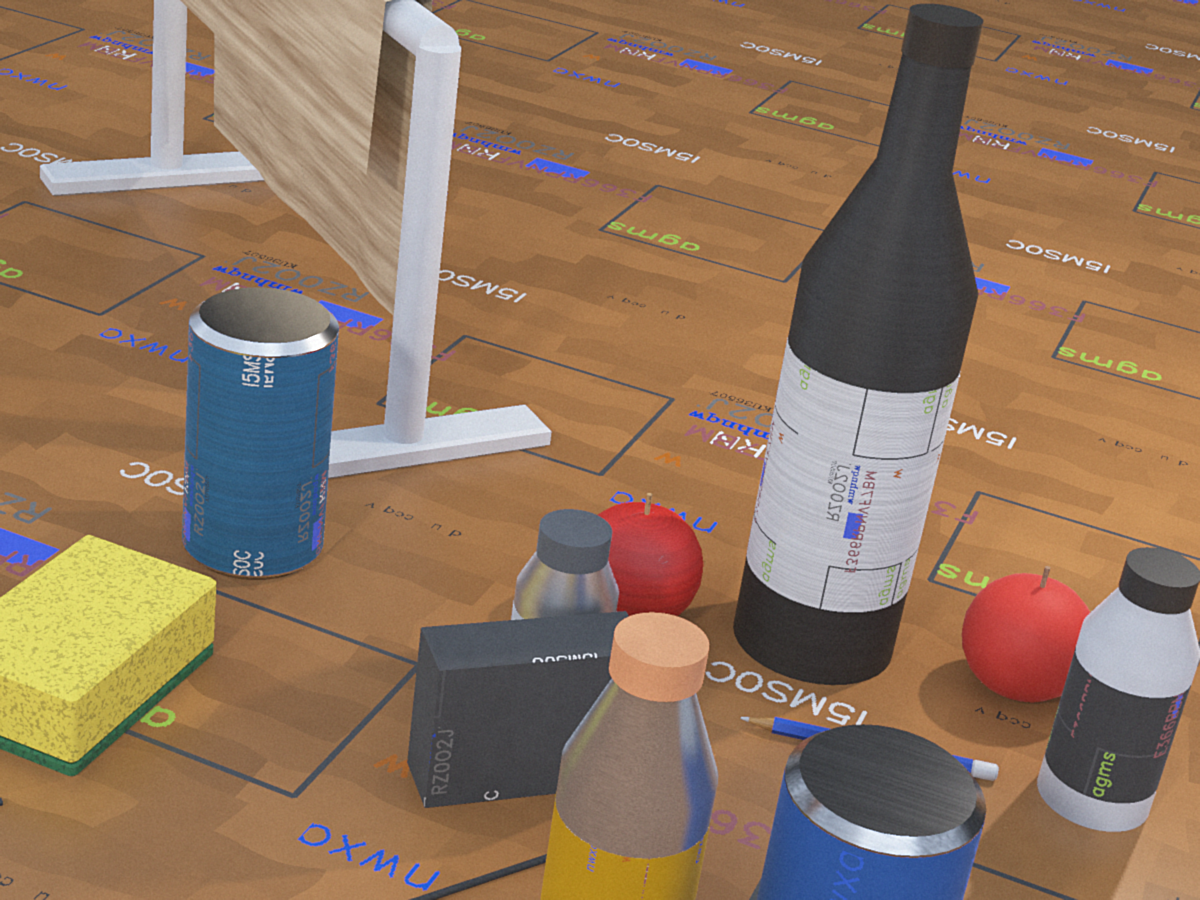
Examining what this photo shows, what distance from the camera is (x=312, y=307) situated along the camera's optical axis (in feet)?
2.952

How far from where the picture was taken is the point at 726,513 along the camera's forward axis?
1.031 metres

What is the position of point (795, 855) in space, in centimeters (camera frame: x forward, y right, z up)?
(63.7, 6.3, -13.0)

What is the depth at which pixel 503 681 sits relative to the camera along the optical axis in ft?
2.532

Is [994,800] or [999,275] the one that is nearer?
[994,800]

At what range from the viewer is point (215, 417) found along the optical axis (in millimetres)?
879

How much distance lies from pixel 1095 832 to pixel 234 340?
0.422 metres

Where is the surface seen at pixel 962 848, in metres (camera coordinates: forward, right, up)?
(0.626, 0.114, -0.126)

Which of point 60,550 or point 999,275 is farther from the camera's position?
point 999,275

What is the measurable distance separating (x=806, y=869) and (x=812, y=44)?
4.205 ft

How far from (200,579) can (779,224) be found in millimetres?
667

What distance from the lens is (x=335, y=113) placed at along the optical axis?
1.016 m

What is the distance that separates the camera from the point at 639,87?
163.3 centimetres

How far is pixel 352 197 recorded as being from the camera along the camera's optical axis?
1.098 meters

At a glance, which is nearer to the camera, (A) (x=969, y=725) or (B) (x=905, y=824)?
(B) (x=905, y=824)

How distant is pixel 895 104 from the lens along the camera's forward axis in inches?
31.79

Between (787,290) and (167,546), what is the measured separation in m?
0.511
